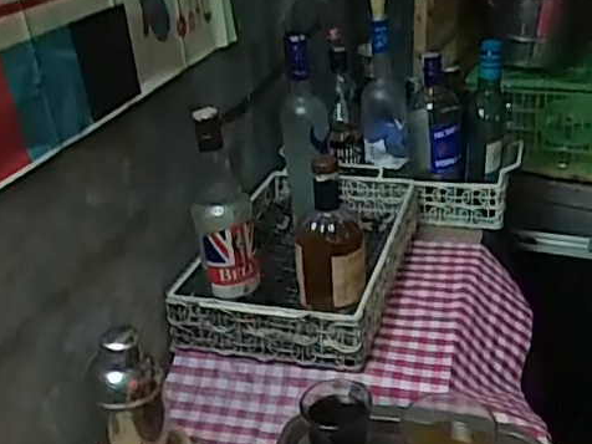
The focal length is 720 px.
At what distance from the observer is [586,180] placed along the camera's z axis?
140.7cm

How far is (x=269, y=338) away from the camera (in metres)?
0.89

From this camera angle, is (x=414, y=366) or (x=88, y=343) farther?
(x=414, y=366)

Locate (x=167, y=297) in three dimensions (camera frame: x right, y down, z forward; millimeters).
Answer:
(-160, 95, 907)

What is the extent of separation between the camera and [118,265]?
2.707 ft

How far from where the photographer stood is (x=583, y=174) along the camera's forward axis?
4.628 ft

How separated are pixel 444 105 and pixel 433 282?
31.0 centimetres

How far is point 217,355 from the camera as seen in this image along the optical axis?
912 millimetres

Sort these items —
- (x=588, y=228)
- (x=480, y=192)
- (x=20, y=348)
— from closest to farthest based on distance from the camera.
(x=20, y=348), (x=480, y=192), (x=588, y=228)

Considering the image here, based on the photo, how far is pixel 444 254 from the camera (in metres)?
1.04

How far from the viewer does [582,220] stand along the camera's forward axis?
1390mm

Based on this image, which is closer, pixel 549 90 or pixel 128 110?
pixel 128 110

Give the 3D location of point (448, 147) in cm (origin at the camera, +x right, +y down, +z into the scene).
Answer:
(24.6, -12.0, 116.2)

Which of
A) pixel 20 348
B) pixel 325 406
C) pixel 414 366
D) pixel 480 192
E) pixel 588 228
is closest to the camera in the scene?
pixel 20 348

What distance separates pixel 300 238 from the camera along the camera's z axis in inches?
35.65

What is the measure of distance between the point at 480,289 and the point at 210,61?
498 mm

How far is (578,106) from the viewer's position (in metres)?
1.41

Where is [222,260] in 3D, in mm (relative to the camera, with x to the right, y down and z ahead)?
(-91, 48, 898)

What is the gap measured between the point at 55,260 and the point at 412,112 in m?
0.66

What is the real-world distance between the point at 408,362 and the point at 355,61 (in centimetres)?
56.4

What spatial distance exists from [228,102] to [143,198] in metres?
0.28

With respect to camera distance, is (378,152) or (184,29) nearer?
(184,29)

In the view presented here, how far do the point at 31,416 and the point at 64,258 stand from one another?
153 millimetres
